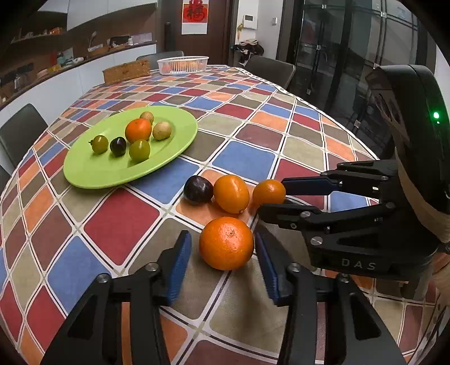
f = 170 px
Scanning the picture right to left like Arabic text, which would you reach first, the orange fruit near 225,242 or the green tomato near 139,150?
the orange fruit
An arrow drawn on the photo from the orange fruit near 225,242 to the green tomato near 139,150 points which way horizontally, right or left?
left
